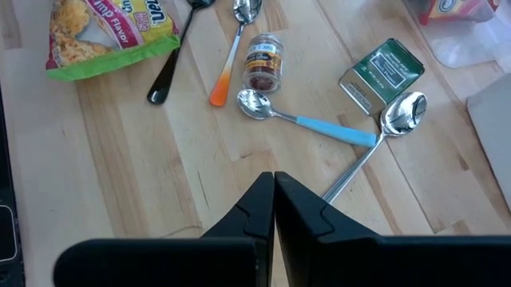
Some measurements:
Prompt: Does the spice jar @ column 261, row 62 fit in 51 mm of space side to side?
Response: yes

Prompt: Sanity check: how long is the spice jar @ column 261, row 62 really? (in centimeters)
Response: approximately 6.0 cm

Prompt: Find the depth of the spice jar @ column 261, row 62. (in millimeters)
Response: approximately 257 mm

